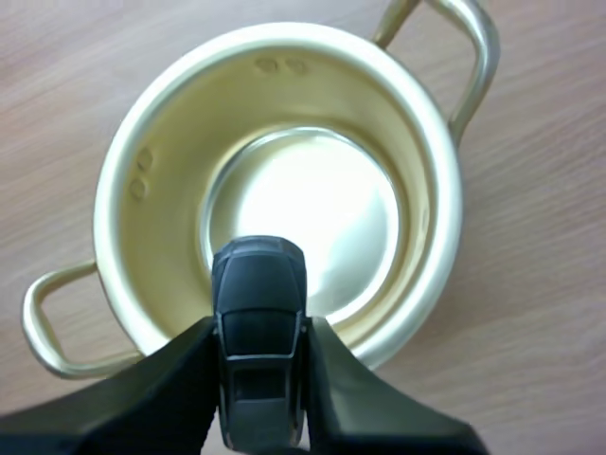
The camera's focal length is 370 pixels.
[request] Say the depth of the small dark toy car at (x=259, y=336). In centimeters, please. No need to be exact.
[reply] That's 10 centimeters.
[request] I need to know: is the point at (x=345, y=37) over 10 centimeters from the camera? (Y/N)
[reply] Y
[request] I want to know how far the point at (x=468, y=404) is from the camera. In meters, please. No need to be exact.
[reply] Approximately 0.18 meters.
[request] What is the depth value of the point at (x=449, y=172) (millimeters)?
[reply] I'd estimate 138 millimeters.
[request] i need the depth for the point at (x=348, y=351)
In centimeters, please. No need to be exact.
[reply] I'd estimate 9 centimeters.
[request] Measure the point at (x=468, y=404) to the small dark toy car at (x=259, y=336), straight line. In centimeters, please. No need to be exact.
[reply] 14 centimeters
